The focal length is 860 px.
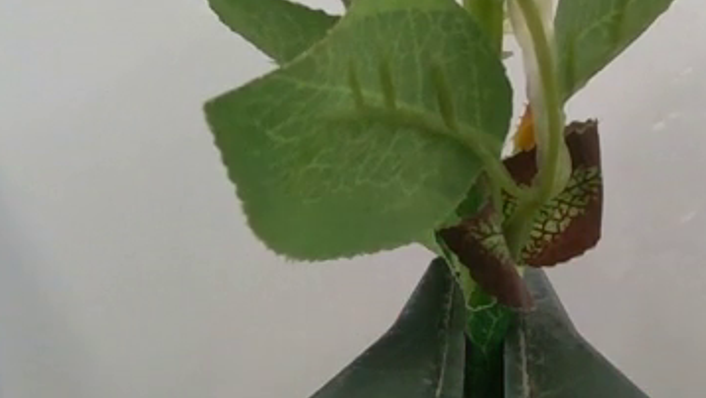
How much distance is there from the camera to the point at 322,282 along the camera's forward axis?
0.799 metres

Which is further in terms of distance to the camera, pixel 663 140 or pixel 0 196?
pixel 0 196

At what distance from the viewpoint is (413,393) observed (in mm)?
87

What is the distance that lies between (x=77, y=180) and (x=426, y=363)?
802 mm

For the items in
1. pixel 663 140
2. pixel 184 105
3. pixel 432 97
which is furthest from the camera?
pixel 184 105

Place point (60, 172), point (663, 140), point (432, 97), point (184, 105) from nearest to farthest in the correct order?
point (432, 97), point (663, 140), point (184, 105), point (60, 172)

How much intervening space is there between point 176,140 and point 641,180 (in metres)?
0.411

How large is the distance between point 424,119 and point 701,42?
0.567m

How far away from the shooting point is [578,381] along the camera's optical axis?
0.087m

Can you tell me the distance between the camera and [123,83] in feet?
2.608

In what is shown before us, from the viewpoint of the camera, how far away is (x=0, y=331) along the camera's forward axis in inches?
38.05

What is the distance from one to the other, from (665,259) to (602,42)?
610 mm

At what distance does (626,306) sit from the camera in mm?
700

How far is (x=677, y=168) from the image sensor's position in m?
0.640

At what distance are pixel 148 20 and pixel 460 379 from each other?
28.19 inches

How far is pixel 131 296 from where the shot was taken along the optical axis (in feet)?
2.904

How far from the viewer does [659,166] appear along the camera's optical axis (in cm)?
64.5

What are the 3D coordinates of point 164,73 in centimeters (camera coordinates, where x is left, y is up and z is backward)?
(15.9, 10.9, -77.6)

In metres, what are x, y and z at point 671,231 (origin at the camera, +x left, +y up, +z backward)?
(-0.258, -0.027, -0.662)

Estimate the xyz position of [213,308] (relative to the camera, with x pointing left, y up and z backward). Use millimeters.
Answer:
(128, -104, -855)

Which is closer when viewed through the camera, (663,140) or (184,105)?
(663,140)

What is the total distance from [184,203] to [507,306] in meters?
0.726
